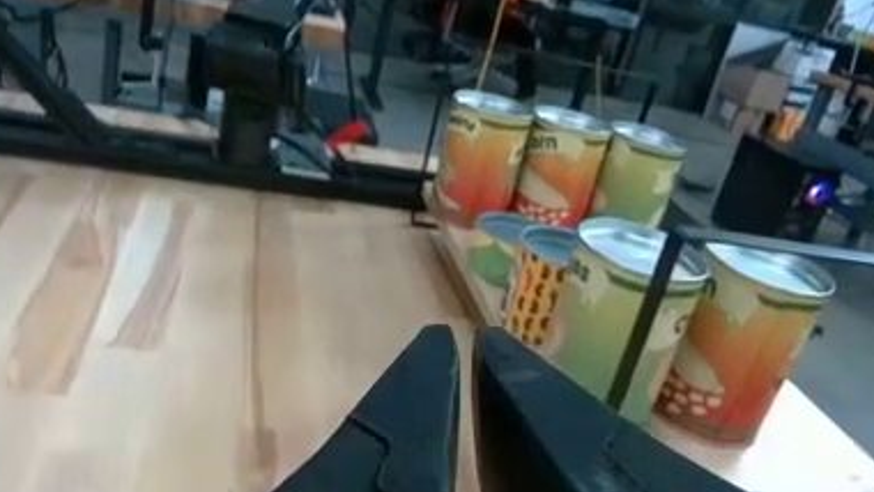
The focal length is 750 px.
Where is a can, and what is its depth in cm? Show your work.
Position in the image: (762, 302)
Edge pixels: (714, 441), (776, 253)
Size in the image = √((776 − 714)² + (441 − 253)²) = 198 px
Real size ≈ 10.7 cm
Distance = focal length × real size / size in the image = 750 × 10.7 / 198 = 40.5 cm
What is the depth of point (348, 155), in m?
0.825
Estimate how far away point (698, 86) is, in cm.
504.3
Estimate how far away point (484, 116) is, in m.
0.587
